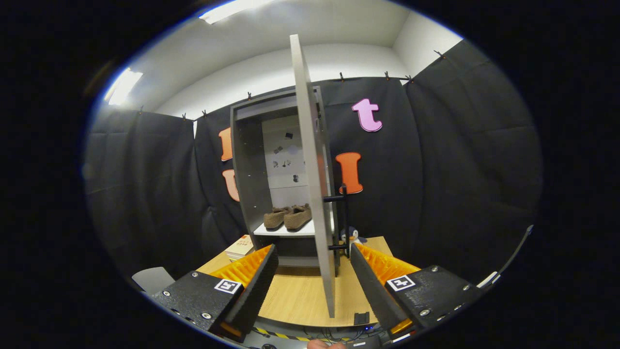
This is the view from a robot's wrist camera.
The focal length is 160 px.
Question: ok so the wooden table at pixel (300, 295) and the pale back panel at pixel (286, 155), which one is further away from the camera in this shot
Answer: The pale back panel.

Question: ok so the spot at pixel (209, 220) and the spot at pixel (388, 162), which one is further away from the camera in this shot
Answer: The spot at pixel (209, 220).

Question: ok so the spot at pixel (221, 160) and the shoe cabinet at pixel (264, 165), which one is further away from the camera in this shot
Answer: The spot at pixel (221, 160).

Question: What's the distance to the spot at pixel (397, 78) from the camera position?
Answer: Approximately 78.0 cm.

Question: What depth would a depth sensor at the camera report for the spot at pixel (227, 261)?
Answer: Approximately 74.1 cm.

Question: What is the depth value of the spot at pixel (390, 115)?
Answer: Approximately 84.5 cm.

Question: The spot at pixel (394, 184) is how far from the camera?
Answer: Approximately 89.3 cm.

